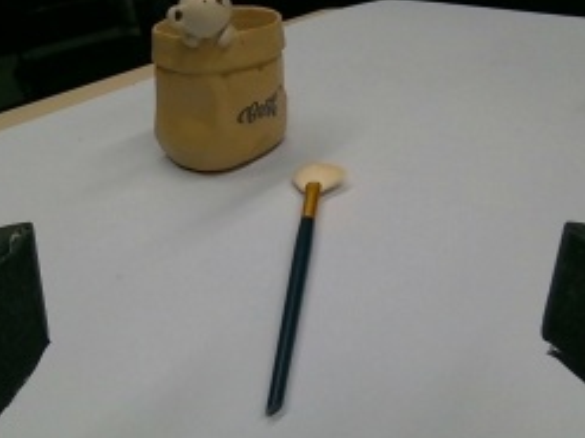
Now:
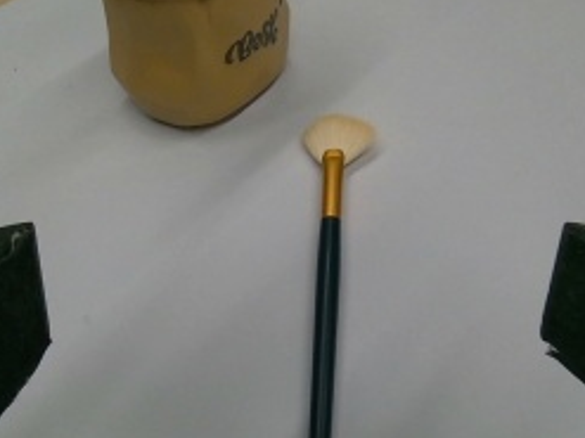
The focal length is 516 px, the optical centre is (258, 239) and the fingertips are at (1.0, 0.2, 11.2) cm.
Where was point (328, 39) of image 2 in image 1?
[317, 125]
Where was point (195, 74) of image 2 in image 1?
[214, 126]
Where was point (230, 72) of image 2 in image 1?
[241, 129]
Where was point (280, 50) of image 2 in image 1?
[279, 124]
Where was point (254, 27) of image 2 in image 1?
[259, 99]
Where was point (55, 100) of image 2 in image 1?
[106, 157]
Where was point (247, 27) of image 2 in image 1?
[254, 98]
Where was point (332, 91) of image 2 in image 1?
[317, 153]
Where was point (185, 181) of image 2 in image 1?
[196, 206]
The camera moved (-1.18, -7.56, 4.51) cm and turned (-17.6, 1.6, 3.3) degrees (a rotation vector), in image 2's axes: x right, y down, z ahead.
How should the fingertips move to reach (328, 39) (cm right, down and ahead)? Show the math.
Same point in image 1: (317, 125)
Lens distortion: small
Without the rotation = (317, 125) rotated by (17.6, -1.6, -3.3) degrees = (297, -62)
Shift in y = -62 − 39 = -101 px
Pixels from centre = -62 − 239 = -301 px
Depth = (focal length × move down − pixels from centre × move ahead) ÷ shift = (516 × (-7.56) − (-301) × 4.51) ÷ (-101) = (-3900.96 − (-1357.51)) ÷ (-101) = -2543.45 ÷ (-101) = 25.2 cm
Right of the camera = (x − centre x) × depth ÷ focal length = (328 − 258) × 25.2 ÷ 516 = 3.4 cm
Down from the camera = (y − centre y) × depth ÷ focal length = (39 − 239) × 25.2 ÷ 516 = -9.8 cm
From the fingertips = (right, down, depth) − fingertips = (3.4, -9.8, 25.2) − (1.0, 0.2, 11.2) = (2.4, -10.0, 14.0) cm
Is that point where the fingertips would close? no
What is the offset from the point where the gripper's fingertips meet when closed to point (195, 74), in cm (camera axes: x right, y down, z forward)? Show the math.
Same point in image 1: (214, 126)
Lens distortion: small
Without the rotation = (214, 126) rotated by (17.6, -1.6, -3.3) degrees = (181, -55)
Shift in y = -55 − 74 = -129 px
Pixels from centre = -55 − 239 = -294 px
Depth = (focal length × move down − pixels from centre × move ahead) ÷ shift = (516 × (-7.56) − (-294) × 4.51) ÷ (-129) = (-3900.96 − (-1325.94)) ÷ (-129) = -2575.02 ÷ (-129) = 20.0 cm
Right of the camera = (x − centre x) × depth ÷ focal length = (195 − 258) × 20.0 ÷ 516 = -2.4 cm
Down from the camera = (y − centre y) × depth ÷ focal length = (74 − 239) × 20.0 ÷ 516 = -6.4 cm
From the fingertips = (right, down, depth) − fingertips = (-2.4, -6.4, 20.0) − (1.0, 0.2, 11.2) = (-3.4, -6.6, 8.8) cm
Is that point where the fingertips would close? no
